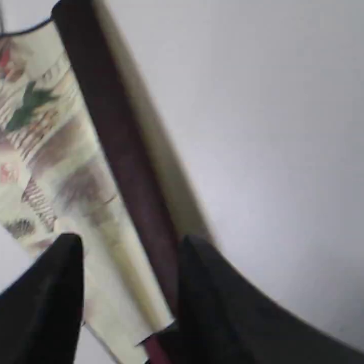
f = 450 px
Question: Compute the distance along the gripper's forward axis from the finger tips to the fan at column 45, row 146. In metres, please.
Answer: roughly 0.137 metres

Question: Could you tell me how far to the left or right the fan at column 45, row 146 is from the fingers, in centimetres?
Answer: left: 4.5 centimetres

